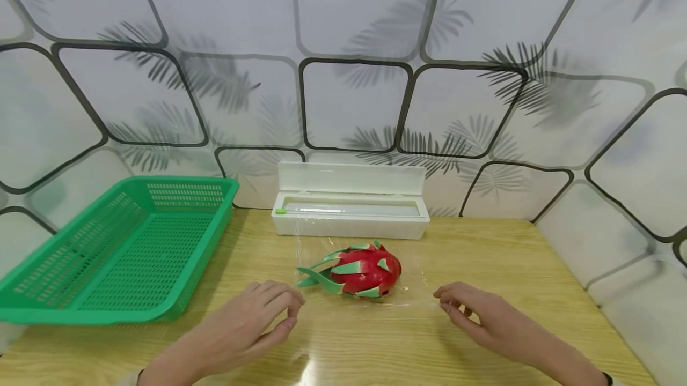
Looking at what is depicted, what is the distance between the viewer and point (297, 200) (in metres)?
0.582

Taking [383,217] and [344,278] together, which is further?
[383,217]

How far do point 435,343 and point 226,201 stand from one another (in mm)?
483

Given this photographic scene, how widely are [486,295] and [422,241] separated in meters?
0.242

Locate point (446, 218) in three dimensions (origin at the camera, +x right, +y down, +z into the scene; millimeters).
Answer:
(266, 74, 661)

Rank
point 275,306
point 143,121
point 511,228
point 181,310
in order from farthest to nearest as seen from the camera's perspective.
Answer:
point 511,228, point 143,121, point 181,310, point 275,306

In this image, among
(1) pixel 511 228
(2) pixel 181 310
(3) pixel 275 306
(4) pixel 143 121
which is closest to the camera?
(3) pixel 275 306

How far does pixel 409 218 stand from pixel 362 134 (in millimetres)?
223

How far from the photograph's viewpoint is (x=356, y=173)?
59.7cm

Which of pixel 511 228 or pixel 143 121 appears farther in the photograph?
pixel 511 228

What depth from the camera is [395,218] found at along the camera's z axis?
55.4 cm

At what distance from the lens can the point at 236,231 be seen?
60.1 centimetres

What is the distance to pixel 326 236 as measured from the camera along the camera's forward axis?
0.545m

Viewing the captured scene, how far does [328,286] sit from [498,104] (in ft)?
1.558

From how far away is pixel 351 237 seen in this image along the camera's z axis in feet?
1.793

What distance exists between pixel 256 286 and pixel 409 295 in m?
0.285

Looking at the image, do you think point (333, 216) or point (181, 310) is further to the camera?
point (333, 216)

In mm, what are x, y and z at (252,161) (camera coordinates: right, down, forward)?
(-203, -77, 580)

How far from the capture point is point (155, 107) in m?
0.475

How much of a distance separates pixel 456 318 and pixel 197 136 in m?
0.574

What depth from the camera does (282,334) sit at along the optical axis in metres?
0.311

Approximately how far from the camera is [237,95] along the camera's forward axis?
1.526 ft

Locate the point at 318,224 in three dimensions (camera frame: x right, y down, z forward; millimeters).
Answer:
(-51, 75, 541)
